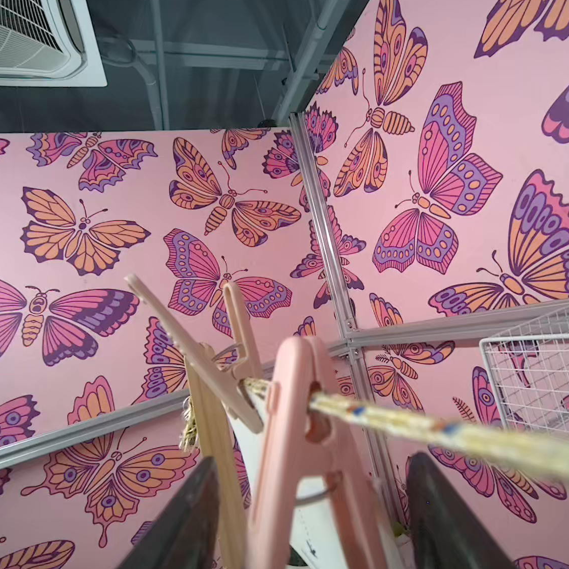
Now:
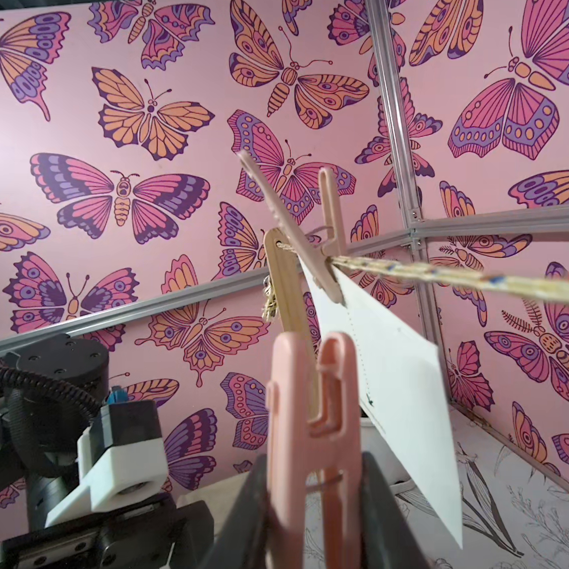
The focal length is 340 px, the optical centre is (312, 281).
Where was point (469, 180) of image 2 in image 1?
[394, 292]
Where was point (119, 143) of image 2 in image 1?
[41, 258]
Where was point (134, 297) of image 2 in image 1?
[30, 431]
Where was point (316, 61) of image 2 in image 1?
[252, 190]
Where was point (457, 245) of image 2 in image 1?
[391, 354]
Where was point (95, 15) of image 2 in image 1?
[36, 143]
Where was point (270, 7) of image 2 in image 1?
[211, 146]
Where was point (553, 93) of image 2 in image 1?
[450, 221]
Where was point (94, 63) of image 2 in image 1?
[27, 184]
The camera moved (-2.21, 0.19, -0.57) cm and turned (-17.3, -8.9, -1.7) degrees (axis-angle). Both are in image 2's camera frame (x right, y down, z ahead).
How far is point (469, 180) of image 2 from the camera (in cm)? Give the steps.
Same point in image 1: (394, 292)
Lens distortion: small, but non-square pixels can throw off triangulation
Depth by eye ≈ 61.3 cm
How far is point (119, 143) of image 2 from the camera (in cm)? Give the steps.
Same point in image 1: (41, 258)
Lens distortion: small, but non-square pixels can throw off triangulation
Depth by eye ≈ 66.3 cm
